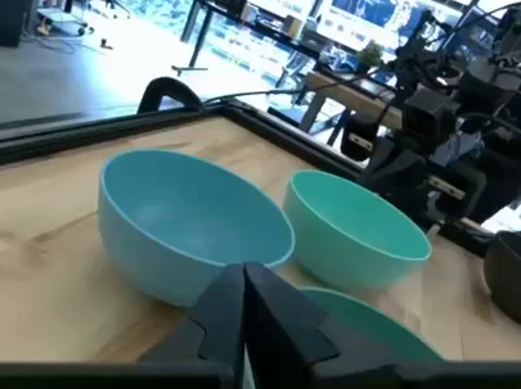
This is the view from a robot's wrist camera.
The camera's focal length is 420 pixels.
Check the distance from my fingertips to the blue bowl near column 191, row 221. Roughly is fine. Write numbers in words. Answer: Two hundred sixty-one millimetres
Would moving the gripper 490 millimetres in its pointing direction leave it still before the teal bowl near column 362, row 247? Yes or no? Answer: No
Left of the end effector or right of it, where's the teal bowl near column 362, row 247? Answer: Right
